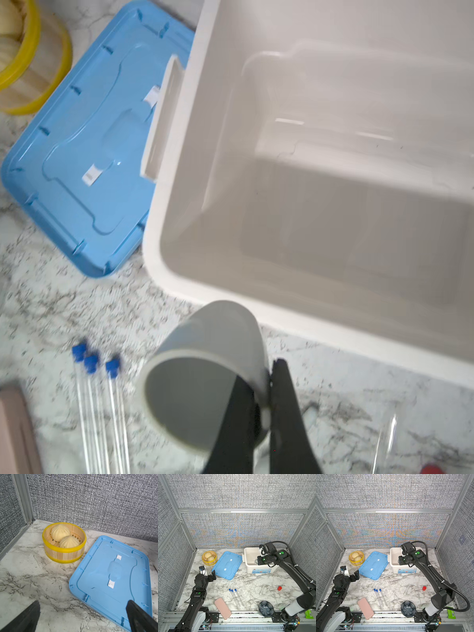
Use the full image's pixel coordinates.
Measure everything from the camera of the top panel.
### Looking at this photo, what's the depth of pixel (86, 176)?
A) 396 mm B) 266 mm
A)

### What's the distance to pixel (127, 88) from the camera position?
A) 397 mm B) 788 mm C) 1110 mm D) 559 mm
A)

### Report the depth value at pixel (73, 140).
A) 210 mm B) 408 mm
B)

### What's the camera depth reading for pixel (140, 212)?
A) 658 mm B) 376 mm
B)

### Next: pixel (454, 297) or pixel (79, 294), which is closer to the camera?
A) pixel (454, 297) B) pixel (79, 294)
A)

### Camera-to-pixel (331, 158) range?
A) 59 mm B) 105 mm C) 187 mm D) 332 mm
D)

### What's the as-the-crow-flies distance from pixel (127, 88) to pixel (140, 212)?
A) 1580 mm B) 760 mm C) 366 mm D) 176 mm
D)

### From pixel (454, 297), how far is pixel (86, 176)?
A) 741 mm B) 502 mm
B)

